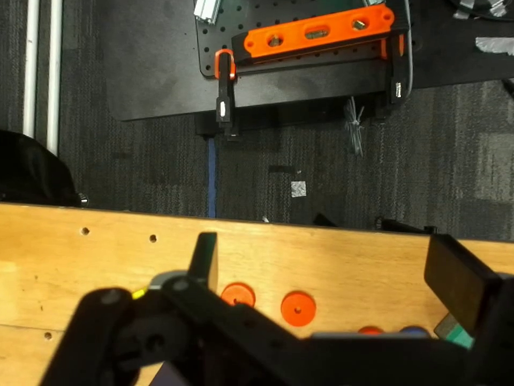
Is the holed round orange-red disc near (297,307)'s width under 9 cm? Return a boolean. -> True
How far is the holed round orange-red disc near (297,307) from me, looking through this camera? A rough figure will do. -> 42 cm
